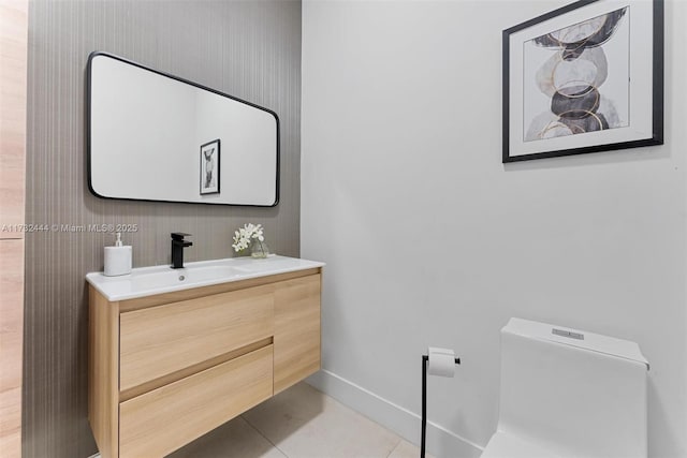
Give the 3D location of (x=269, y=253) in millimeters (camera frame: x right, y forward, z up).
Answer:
(-478, 1978, -160)

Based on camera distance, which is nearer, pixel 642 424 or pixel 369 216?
pixel 642 424

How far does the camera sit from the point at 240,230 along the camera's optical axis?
1797 mm

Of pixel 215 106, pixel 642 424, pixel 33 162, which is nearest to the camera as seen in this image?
pixel 642 424

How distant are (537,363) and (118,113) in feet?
6.46

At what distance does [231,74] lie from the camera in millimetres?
1768

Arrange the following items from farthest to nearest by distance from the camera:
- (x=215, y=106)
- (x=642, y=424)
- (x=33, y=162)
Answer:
(x=215, y=106), (x=33, y=162), (x=642, y=424)

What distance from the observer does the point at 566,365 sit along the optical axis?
3.32ft

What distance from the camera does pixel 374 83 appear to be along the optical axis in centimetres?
173

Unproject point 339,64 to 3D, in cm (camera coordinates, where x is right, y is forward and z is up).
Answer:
(-2, 191, 103)

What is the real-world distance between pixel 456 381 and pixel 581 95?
1.29m

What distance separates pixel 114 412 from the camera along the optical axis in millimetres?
991

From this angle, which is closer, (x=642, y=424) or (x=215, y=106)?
(x=642, y=424)

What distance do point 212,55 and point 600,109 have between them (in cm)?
183

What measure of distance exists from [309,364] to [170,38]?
1825 mm

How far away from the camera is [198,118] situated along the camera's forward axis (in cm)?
162

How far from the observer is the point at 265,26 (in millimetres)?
1931

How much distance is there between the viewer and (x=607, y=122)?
107 centimetres

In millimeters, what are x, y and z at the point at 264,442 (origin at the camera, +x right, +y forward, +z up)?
(-400, 1544, -1084)

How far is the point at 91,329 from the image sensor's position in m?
1.25

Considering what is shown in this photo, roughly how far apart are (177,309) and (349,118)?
1.38m

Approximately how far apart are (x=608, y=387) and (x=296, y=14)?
2.59 m

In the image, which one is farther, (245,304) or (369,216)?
(369,216)
